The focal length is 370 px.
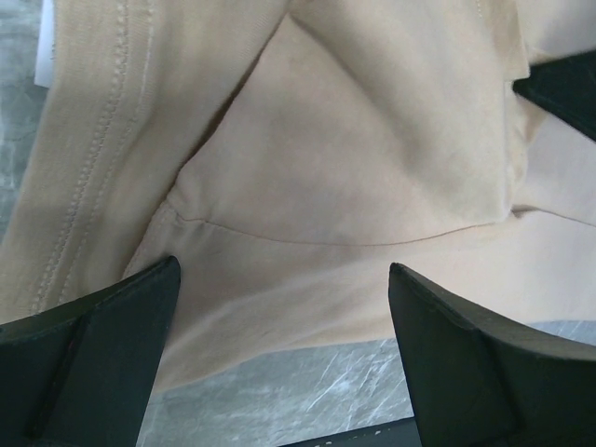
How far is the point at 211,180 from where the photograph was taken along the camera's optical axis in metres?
0.145

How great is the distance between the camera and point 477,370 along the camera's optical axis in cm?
7.5

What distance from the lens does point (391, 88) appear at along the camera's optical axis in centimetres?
14.9

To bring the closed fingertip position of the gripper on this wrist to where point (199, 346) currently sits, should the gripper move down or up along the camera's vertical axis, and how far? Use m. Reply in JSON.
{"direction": "down", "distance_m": 0.041}

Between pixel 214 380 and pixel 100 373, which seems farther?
pixel 214 380

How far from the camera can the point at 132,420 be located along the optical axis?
0.359 ft

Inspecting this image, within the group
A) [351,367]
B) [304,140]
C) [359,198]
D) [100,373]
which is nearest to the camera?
[100,373]

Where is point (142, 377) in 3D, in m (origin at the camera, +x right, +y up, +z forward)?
(-0.049, -0.048, 0.115)

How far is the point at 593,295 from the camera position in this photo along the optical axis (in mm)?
408

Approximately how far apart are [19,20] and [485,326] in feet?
0.477

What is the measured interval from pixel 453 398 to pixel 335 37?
0.124 meters

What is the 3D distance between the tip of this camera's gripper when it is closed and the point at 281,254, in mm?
27

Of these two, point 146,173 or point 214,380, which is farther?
point 214,380

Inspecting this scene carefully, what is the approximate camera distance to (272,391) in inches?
8.56

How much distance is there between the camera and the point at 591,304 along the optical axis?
41.7cm

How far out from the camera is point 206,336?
6.94 inches

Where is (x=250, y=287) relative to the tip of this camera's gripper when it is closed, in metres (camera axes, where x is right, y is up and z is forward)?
(-0.017, -0.012, 0.026)

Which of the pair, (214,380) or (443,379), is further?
(214,380)

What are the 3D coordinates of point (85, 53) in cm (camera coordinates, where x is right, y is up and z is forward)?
(-6.4, 5.2, 10.9)

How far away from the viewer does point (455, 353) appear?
0.278 ft

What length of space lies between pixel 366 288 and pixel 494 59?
13.5cm

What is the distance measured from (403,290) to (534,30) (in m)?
0.168

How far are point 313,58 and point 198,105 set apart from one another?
4.8 cm

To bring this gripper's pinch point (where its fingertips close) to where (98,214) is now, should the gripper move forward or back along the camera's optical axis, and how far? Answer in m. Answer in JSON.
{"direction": "back", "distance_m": 0.019}

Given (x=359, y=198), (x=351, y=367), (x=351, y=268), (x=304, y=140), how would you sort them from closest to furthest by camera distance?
(x=304, y=140), (x=359, y=198), (x=351, y=268), (x=351, y=367)

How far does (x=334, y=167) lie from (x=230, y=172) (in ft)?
0.159

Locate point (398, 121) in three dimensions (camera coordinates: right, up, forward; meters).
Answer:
(0.045, 0.047, 0.162)
